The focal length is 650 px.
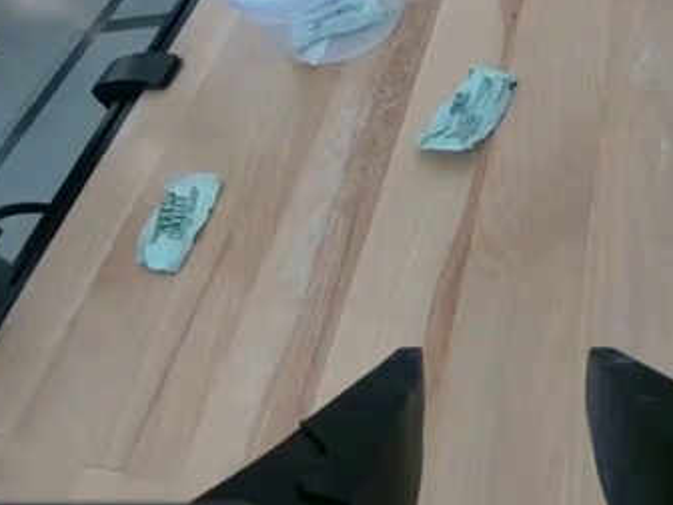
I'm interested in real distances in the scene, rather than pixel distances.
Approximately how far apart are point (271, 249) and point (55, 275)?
0.122 meters

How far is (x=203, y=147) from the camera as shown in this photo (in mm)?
363

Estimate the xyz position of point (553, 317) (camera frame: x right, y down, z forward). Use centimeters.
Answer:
(7.8, 2.3, 22.3)

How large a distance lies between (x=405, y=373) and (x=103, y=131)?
363 mm

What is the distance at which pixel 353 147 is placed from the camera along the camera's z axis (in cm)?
31.6

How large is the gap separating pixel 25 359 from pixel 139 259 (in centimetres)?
6.7

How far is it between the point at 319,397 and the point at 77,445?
0.107 meters

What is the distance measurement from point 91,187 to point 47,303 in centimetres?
7.4

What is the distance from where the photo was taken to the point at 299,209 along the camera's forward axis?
307 millimetres

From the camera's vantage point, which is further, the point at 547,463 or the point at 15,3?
the point at 15,3

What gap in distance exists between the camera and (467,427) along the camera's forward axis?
0.215 m

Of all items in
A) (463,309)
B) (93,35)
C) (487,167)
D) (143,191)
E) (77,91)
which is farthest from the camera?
(93,35)

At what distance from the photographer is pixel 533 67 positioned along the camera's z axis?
0.298 metres

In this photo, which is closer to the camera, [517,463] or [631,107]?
[517,463]

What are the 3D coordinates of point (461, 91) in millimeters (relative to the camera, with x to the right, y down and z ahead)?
(59, -76, 300)

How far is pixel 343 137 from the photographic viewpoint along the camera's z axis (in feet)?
1.059

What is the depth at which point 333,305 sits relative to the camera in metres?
0.268

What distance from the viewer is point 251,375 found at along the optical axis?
0.869 ft

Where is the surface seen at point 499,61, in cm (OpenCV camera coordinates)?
(8.0, -9.3, 30.9)

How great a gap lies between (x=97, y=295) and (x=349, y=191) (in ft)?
0.429

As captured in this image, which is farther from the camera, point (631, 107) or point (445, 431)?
point (631, 107)

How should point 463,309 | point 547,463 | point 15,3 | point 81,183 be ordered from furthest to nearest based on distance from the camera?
1. point 15,3
2. point 81,183
3. point 463,309
4. point 547,463

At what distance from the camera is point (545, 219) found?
248mm
